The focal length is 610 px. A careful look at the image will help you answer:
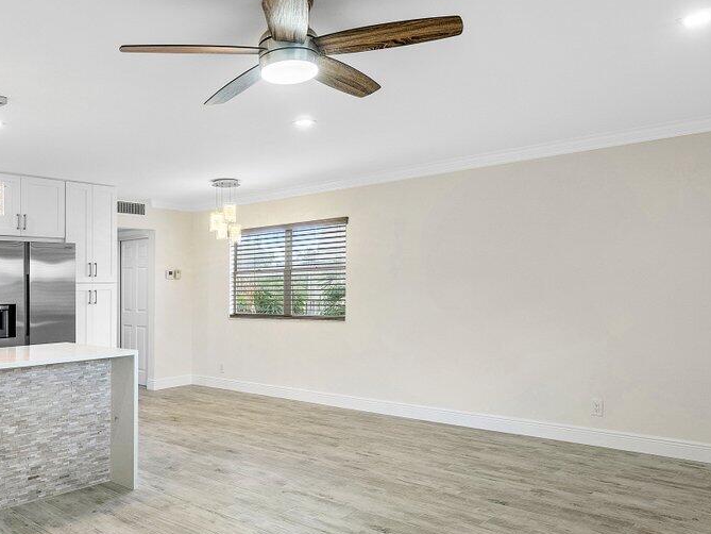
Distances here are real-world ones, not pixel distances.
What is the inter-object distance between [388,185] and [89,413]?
3.92 meters

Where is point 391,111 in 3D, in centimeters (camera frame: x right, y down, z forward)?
(21, -106, 427)

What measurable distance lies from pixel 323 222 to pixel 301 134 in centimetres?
233

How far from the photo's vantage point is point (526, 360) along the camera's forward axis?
5724 millimetres

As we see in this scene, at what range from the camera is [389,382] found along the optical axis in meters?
6.49

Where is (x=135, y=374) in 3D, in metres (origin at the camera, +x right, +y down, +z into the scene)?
(-1.45, 0.71, 3.77)

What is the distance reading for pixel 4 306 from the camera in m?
5.46

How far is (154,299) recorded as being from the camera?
773 centimetres

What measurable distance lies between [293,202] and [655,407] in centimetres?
419

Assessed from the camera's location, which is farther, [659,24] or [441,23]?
[659,24]

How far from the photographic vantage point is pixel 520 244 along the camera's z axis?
5802 mm

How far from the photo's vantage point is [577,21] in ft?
10.00

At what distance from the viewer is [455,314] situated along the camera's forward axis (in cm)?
611

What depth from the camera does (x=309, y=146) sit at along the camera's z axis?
520cm

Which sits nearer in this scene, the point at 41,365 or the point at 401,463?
the point at 41,365

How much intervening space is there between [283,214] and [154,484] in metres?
4.13

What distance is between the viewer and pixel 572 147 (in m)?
5.53

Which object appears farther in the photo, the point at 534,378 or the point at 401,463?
the point at 534,378

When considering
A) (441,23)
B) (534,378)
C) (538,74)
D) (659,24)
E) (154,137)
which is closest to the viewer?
(441,23)

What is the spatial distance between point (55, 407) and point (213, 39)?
2.46m

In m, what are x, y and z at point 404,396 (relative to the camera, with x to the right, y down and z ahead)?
(0.46, 1.34, 6.39)

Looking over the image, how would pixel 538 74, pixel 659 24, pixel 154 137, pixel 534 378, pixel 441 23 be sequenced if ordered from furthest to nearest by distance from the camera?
pixel 534 378 → pixel 154 137 → pixel 538 74 → pixel 659 24 → pixel 441 23

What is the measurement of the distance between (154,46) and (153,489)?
282 centimetres
